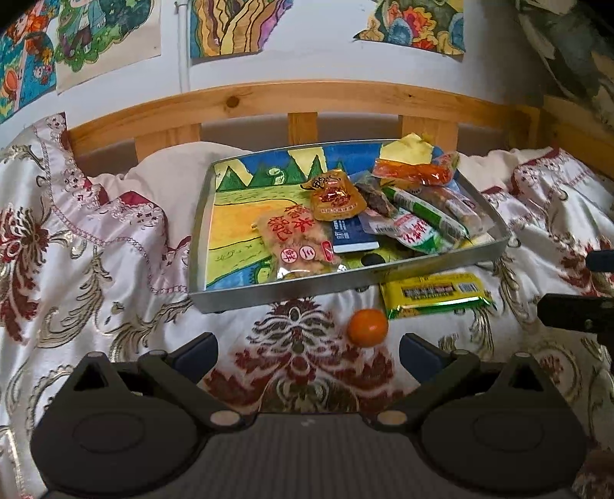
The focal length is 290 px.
Question: what's the real distance the surface at 253,147 to the surface at 162,74
Give it in centimetres. A rough figure will do.
Answer: 24

Question: From the camera's viewpoint, is the surface at 253,147 closer in than the surface at 354,362? Yes or no?
Answer: no

Question: How far is the surface at 413,315 from me, looking through this camera in centimetres? A rough figure will do.
Answer: 25

Question: What's the depth to the surface at 355,387 in centimetres? A rough figure will do.
Answer: 19

